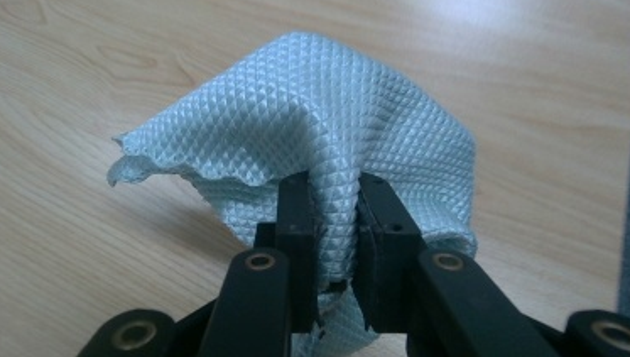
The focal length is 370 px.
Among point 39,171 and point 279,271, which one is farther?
point 39,171

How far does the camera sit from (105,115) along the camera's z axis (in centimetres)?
18.3

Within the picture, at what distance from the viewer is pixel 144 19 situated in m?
0.209

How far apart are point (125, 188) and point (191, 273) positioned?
53 mm

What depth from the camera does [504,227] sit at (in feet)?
0.578

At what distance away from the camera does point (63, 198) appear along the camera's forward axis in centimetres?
16.5

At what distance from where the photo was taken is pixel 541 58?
21.8cm

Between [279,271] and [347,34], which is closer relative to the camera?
[279,271]

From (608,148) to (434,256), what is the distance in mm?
183

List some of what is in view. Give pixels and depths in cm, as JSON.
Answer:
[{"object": "wooden table", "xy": [68, 105], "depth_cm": 18.4}, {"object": "pale blue waffle-weave cloth", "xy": [313, 122], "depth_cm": 9.0}]

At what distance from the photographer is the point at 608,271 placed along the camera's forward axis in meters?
0.172

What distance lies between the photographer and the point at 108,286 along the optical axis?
152mm

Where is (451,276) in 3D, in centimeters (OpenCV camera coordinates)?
(2.4, 1.7, 6.6)

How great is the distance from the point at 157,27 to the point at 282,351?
0.211 meters

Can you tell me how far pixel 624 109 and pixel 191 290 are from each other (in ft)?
0.801

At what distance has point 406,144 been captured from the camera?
11.1cm

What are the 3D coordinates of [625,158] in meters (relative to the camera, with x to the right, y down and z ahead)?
(0.161, -0.010, 0.196)

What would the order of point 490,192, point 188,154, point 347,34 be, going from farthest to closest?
point 347,34, point 490,192, point 188,154
